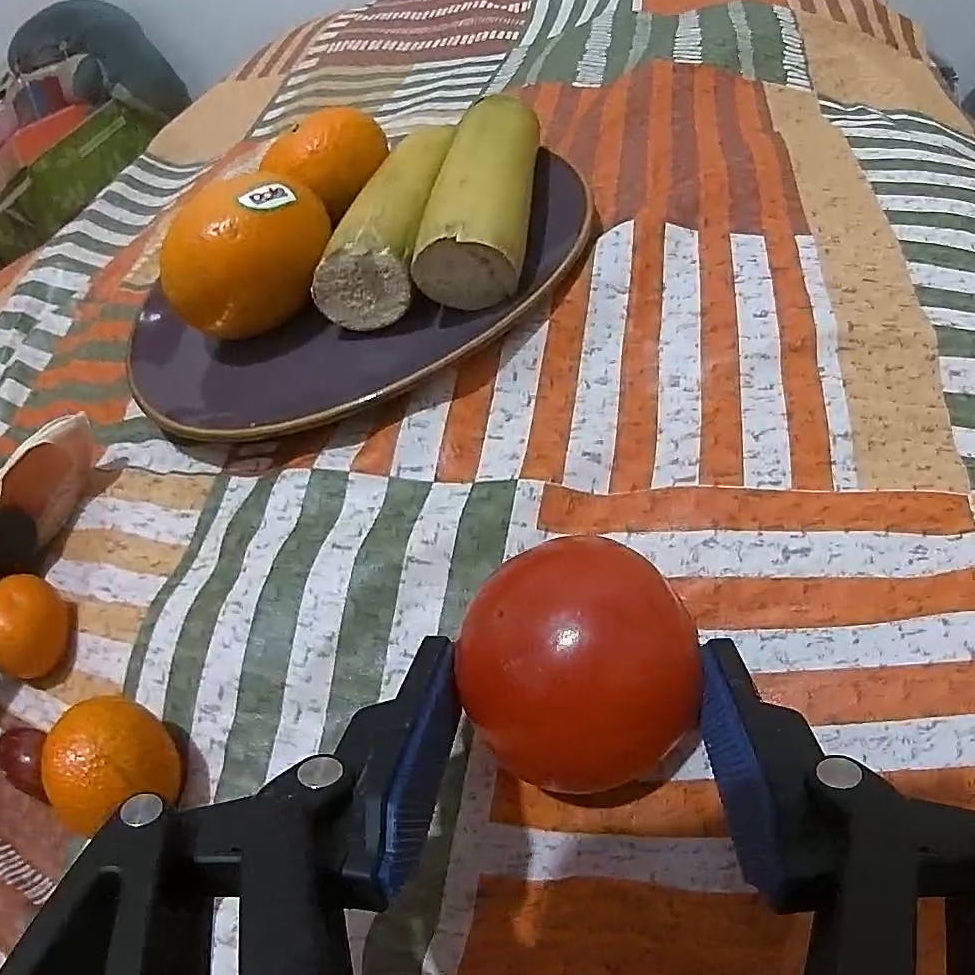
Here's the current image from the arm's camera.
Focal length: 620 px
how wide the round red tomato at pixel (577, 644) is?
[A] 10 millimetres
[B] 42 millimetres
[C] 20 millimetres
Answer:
[B]
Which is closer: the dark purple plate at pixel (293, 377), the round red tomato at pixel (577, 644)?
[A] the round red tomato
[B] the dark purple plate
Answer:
[A]
